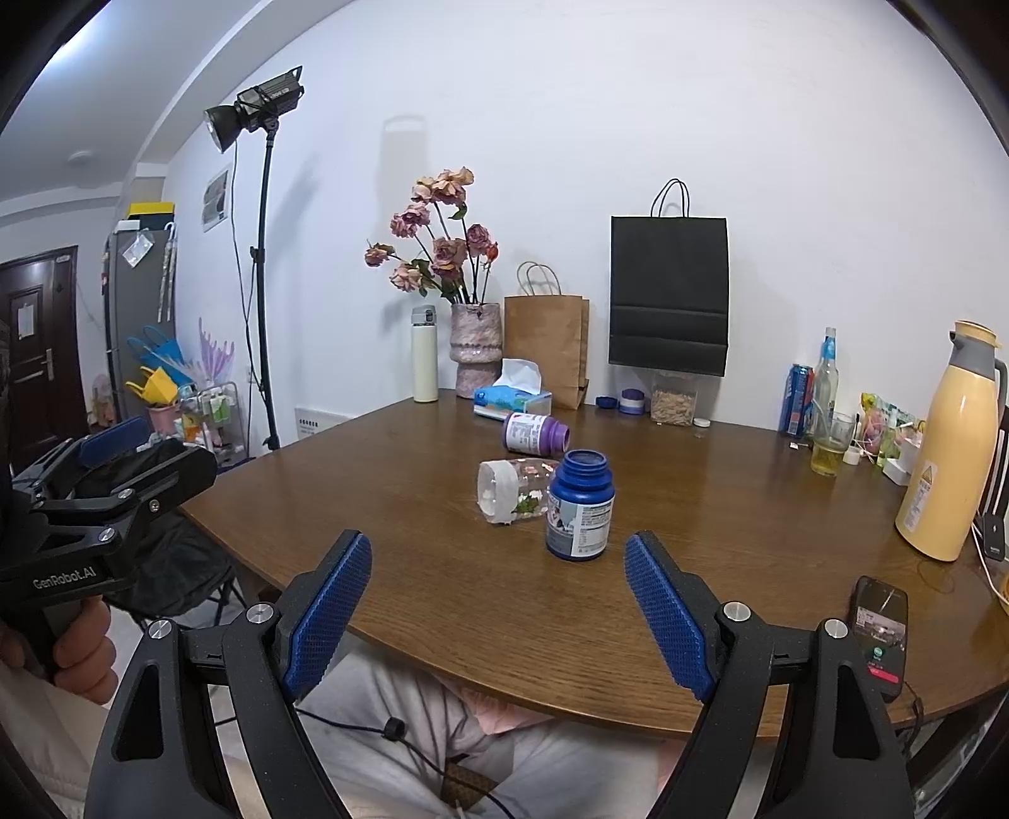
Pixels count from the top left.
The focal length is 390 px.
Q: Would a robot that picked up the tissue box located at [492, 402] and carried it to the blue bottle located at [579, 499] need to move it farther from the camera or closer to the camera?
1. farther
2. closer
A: 2
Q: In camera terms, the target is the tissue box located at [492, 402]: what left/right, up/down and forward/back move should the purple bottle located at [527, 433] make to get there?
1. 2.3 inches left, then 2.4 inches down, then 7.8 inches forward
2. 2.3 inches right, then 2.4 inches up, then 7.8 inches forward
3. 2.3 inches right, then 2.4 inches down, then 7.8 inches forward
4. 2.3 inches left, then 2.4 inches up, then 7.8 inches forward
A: 4
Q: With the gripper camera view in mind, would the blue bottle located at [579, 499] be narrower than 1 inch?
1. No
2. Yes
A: 1
